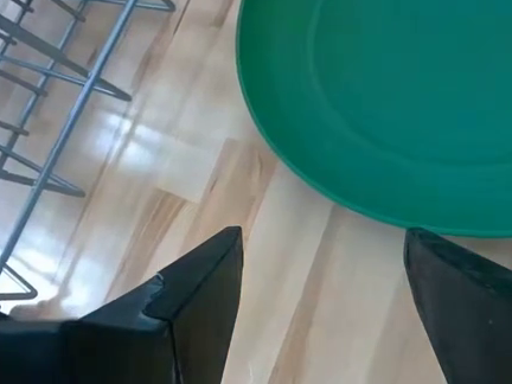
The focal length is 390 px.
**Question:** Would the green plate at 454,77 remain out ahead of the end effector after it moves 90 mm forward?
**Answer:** yes

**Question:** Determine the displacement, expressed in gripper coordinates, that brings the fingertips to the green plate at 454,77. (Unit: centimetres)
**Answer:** right 7.7 / up 3.5 / forward 11.4

